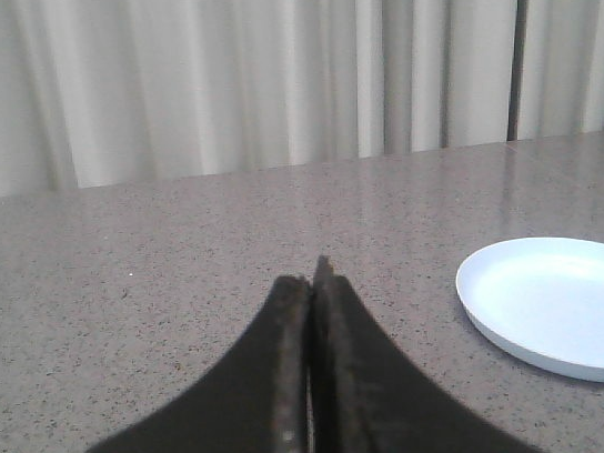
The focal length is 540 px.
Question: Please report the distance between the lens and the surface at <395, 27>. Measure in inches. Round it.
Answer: 31 in or so.

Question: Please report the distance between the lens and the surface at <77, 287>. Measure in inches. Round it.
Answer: 21 in or so.

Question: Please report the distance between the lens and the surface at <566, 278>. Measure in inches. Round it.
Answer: 19 in or so.

